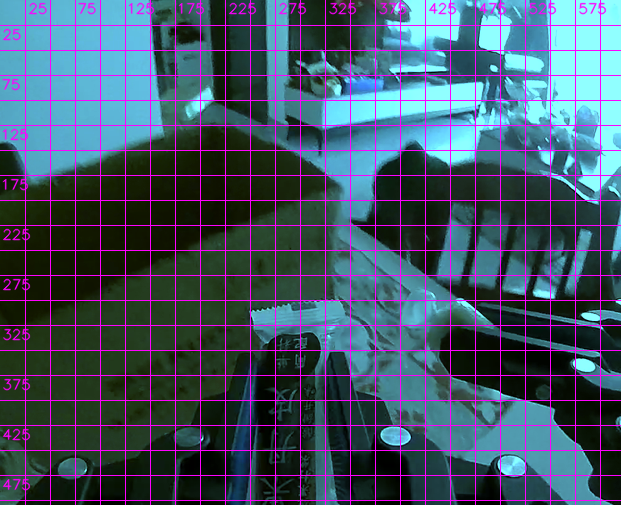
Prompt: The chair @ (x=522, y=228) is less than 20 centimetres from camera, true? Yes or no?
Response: no

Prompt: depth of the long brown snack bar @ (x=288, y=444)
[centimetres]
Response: 9.6 centimetres

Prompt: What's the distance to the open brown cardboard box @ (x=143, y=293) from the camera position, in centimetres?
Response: 16.0 centimetres

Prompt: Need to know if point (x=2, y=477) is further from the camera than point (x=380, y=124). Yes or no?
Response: no

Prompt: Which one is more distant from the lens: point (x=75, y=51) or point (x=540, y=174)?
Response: point (x=75, y=51)

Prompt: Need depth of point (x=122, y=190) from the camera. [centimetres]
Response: 27.1 centimetres

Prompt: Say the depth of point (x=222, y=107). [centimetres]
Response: 327.6 centimetres

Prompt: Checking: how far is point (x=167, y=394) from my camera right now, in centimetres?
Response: 20.9 centimetres

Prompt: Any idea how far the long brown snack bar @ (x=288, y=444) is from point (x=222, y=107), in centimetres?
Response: 354.9 centimetres

